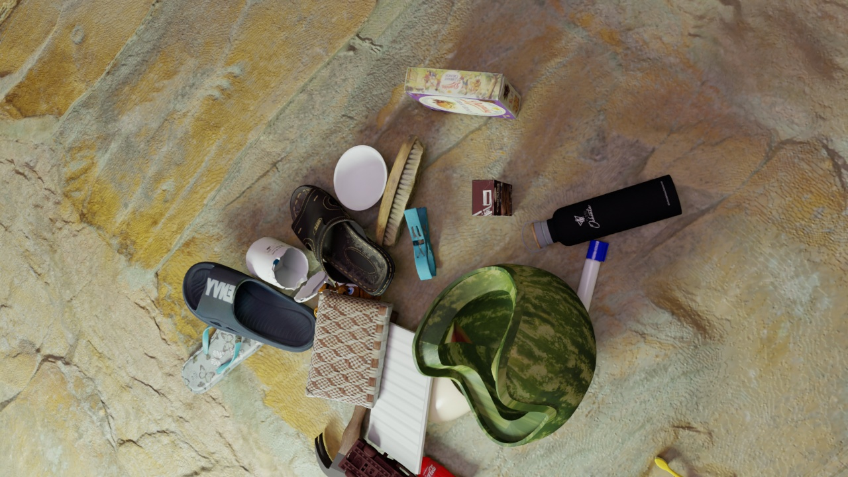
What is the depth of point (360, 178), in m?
1.02
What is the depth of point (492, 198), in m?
0.91
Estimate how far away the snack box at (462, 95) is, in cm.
93.2
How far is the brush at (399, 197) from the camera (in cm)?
101.6
